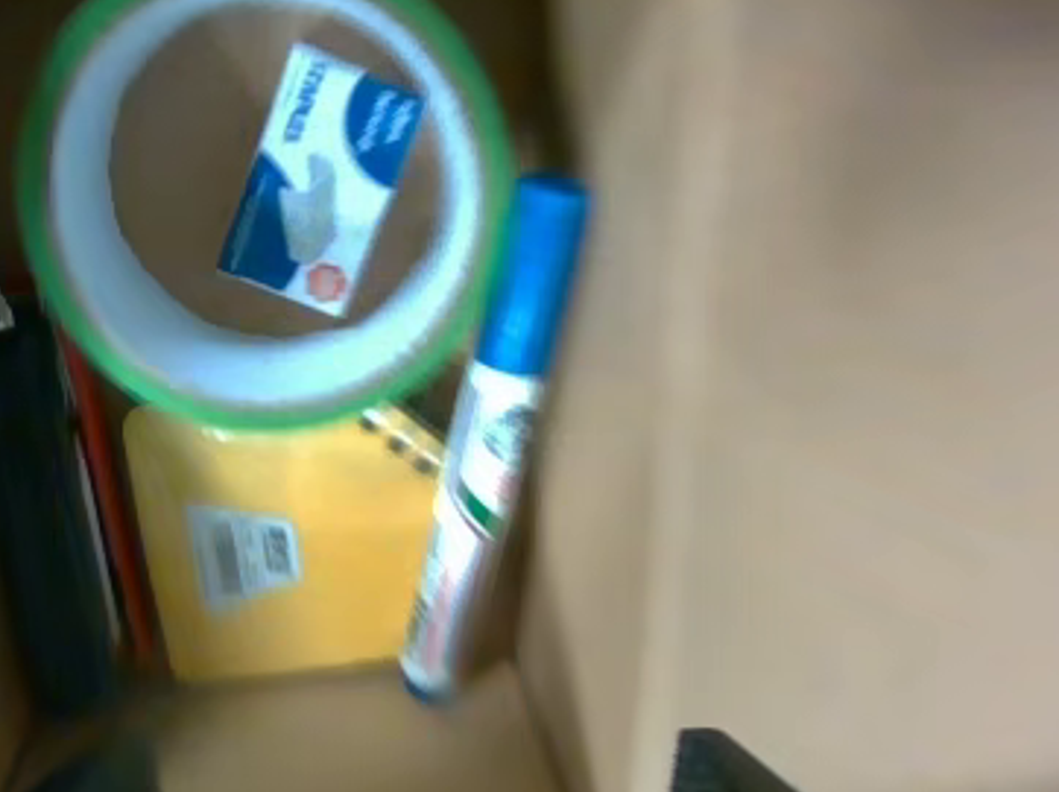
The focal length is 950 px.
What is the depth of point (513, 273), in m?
0.183
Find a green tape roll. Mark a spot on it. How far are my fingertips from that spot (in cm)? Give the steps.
Where the fingertips would meet: at (416, 769), depth ≈ 9.5 cm
Green tape roll: at (229, 378), depth ≈ 19.6 cm
Ahead = object depth - fingertip depth = 19.6 - 9.5 = 10.1 cm
Right of the fingertips ≈ -3.9 cm
Down from the fingertips ≈ -4.4 cm
Distance = √(ahead² + right² + down²) = √(10.1² + (-3.9)² + (-4.4)²) = 11.7 cm
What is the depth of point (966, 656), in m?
0.169
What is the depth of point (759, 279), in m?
0.138
